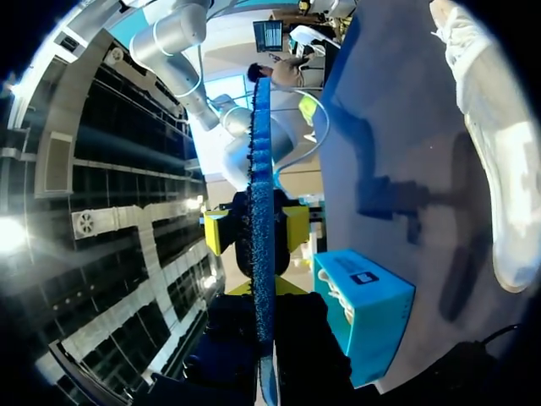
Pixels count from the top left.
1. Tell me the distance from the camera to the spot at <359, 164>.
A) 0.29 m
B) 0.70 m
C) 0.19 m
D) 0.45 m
D
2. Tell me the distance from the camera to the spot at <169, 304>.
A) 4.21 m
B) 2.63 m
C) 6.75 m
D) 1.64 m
A
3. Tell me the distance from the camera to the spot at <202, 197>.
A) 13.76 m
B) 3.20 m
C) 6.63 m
C
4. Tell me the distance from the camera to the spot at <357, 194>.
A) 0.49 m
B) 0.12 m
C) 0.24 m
A
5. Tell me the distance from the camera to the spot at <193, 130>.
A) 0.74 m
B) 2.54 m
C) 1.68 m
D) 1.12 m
C
